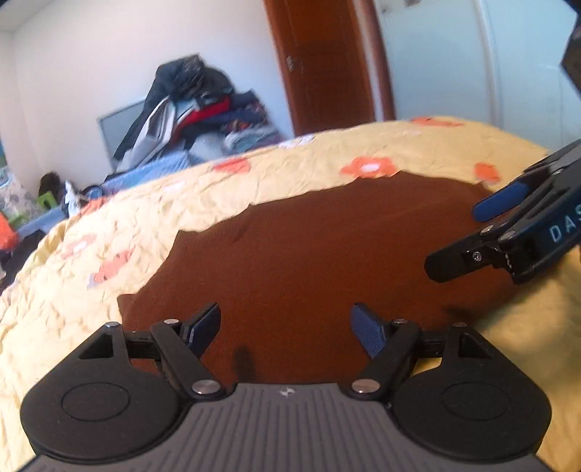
- Say the depth of pixel (271, 241).
- 0.297 m.
- How far back from the lens is pixel (94, 63)?
- 1.633 m.
- Quick one: depth of pixel (391, 35)?
- 1.093 m.
- Does pixel (211, 277) lie farther from the camera than pixel (410, 295)?
- Yes.
- How far is pixel (354, 70) from me, looking through this camera?
- 2.270 m.
- What depth would a depth sensor at the camera report for pixel (288, 19)?
- 1.868 m.
- Give me the direct distance from pixel (211, 277) to pixel (288, 19).
- 2.616 m.
